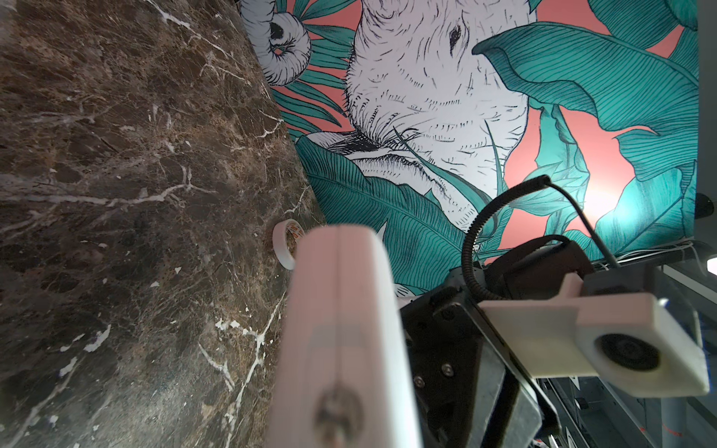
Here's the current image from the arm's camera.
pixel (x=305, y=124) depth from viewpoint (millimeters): 739
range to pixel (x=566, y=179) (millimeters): 678
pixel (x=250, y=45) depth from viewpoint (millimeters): 616
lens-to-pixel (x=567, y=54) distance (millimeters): 592
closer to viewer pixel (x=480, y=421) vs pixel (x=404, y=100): pixel (x=480, y=421)
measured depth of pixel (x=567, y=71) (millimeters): 601
